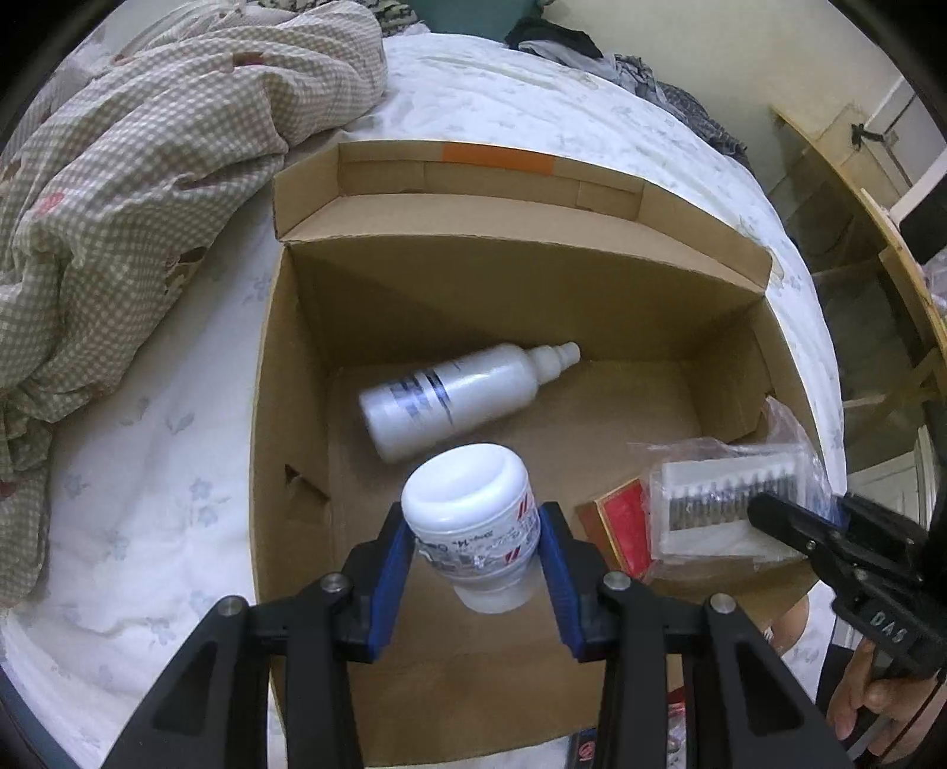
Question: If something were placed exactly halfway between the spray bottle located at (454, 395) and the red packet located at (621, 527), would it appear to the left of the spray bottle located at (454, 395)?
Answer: no

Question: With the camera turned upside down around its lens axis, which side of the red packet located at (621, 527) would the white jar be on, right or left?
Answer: right

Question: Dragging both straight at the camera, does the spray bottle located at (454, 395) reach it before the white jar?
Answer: no

